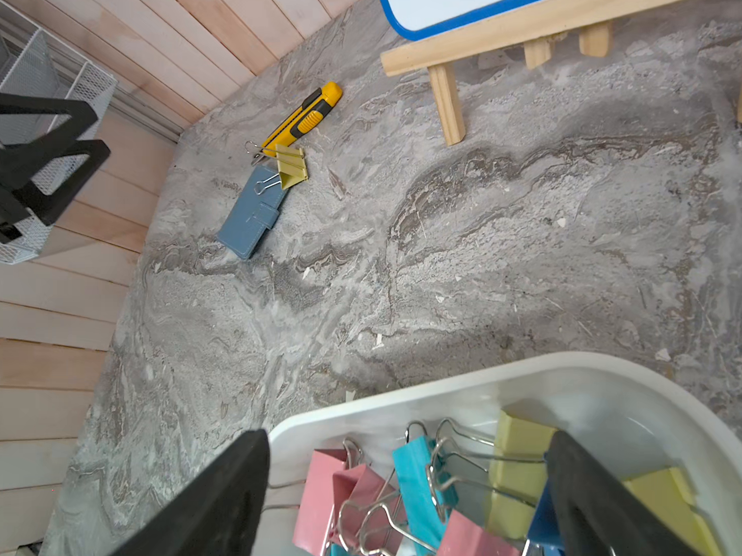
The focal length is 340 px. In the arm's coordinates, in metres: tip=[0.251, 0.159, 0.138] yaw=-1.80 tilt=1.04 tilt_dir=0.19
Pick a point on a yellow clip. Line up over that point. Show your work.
Yellow clip: pixel (523, 437)
Spot straight below the gripper: (526, 440)
Error right in the picture ≈ -0.001 m
Error up in the picture ≈ 0.001 m
Picture right, in the arm's axes = (cos(yaw), sin(yaw)) = (cos(-1.80), sin(-1.80)) = (-0.227, -0.974)
Picture up, in the arm's axes = (-sin(yaw), cos(yaw)) = (0.974, -0.227)
Move = error right × picture right + error up × picture up = -0.001 × (-0.227, -0.974) + 0.001 × (0.974, -0.227) = (0.001, 0.001) m
Target = tip + move = (0.251, 0.159) + (0.001, 0.001) = (0.252, 0.160) m
Length of the move = √(0.001² + 0.001²) = 0.001 m
Lined up before the move (within 0.02 m)? 0.001 < 0.02, so yes
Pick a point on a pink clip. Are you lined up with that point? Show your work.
Pink clip: pixel (465, 536)
Spot straight below the gripper: (526, 440)
Error right in the picture ≈ -0.027 m
Error up in the picture ≈ -0.037 m
Picture right, in the arm's axes = (cos(yaw), sin(yaw)) = (cos(-1.80), sin(-1.80)) = (-0.227, -0.974)
Picture up, in the arm's axes = (-sin(yaw), cos(yaw)) = (0.974, -0.227)
Move = error right × picture right + error up × picture up = -0.027 × (-0.227, -0.974) + (-0.037) × (0.974, -0.227) = (-0.030, 0.035) m
Target = tip + move = (0.251, 0.159) + (-0.030, 0.035) = (0.221, 0.194) m
Length of the move = √((-0.030)² + 0.035²) = 0.046 m
Lined up (within 0.02 m)? 0.046 ≥ 0.02, so no
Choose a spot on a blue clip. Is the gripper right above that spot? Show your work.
Blue clip: pixel (411, 458)
Spot straight below the gripper: (526, 440)
Error right in the picture ≈ -0.062 m
Error up in the picture ≈ -0.009 m
Picture right, in the arm's axes = (cos(yaw), sin(yaw)) = (cos(-1.80), sin(-1.80)) = (-0.227, -0.974)
Picture up, in the arm's axes = (-sin(yaw), cos(yaw)) = (0.974, -0.227)
Move = error right × picture right + error up × picture up = -0.062 × (-0.227, -0.974) + (-0.009) × (0.974, -0.227) = (0.005, 0.062) m
Target = tip + move = (0.251, 0.159) + (0.005, 0.062) = (0.256, 0.221) m
Length of the move = √(0.005² + 0.062²) = 0.062 m
Lined up (within 0.02 m)? 0.062 ≥ 0.02, so no
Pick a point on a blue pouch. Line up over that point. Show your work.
Blue pouch: pixel (255, 212)
Spot straight below the gripper: (526, 440)
Error right in the picture ≈ -0.298 m
Error up in the picture ≈ 0.225 m
Picture right, in the arm's axes = (cos(yaw), sin(yaw)) = (cos(-1.80), sin(-1.80)) = (-0.227, -0.974)
Picture up, in the arm's axes = (-sin(yaw), cos(yaw)) = (0.974, -0.227)
Move = error right × picture right + error up × picture up = -0.298 × (-0.227, -0.974) + 0.225 × (0.974, -0.227) = (0.287, 0.239) m
Target = tip + move = (0.251, 0.159) + (0.287, 0.239) = (0.538, 0.398) m
Length of the move = √(0.287² + 0.239²) = 0.373 m
Lined up before the move (within 0.02 m)? 0.373 ≥ 0.02, so no
